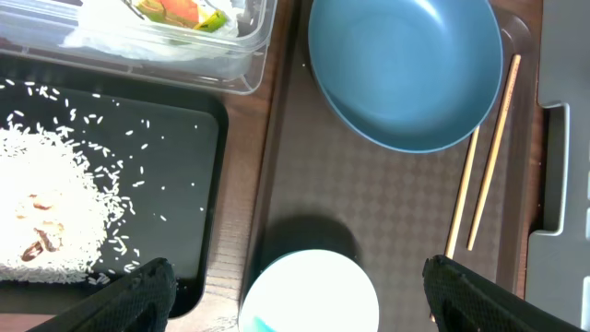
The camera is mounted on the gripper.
Input: How far must the fingertips go to be at the black tray seen at 181,160, in centimeters?
Output: 21.7
